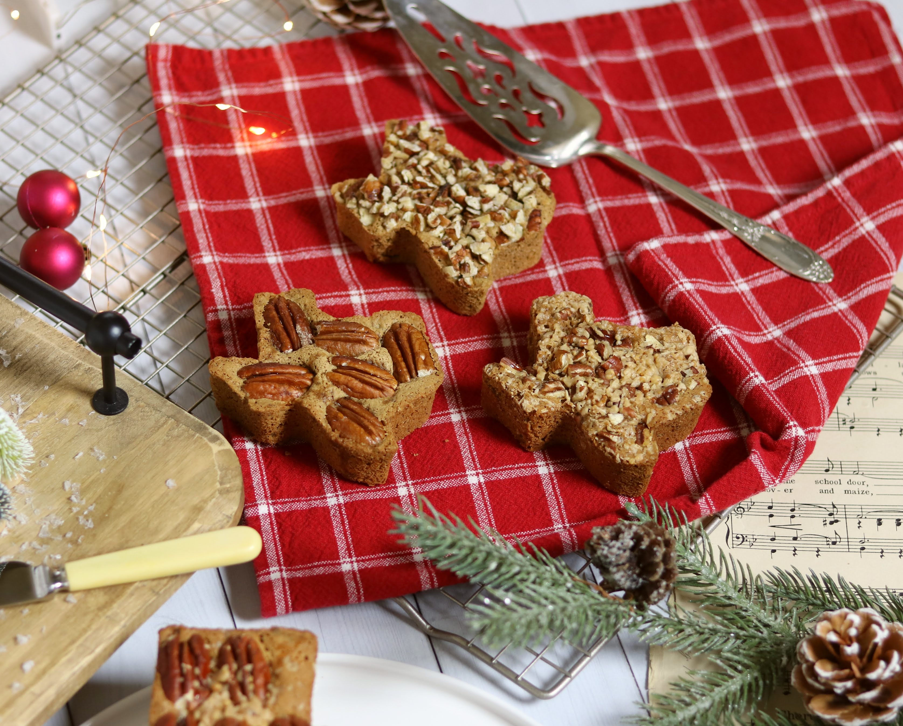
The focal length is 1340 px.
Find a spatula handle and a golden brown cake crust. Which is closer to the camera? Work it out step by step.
Spatula handle: at (730, 220), depth ≈ 65.8 cm
Golden brown cake crust: at (332, 395), depth ≈ 56.9 cm
Comparison: 56.9 < 65.8
Closer: golden brown cake crust
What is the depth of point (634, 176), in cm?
68.5
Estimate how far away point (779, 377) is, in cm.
61.9
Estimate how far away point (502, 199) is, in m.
0.630
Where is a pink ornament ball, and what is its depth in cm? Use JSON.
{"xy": [53, 257], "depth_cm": 60.6}
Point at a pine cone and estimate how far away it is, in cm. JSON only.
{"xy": [635, 559], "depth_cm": 52.9}
